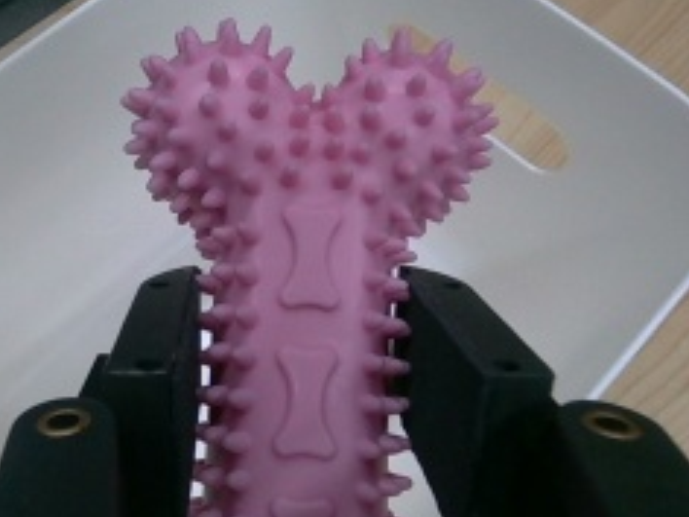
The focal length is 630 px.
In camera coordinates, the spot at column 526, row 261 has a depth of 278 millimetres.
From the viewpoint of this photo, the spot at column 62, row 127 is 212 millimetres away.
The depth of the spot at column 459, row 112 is 86 millimetres.
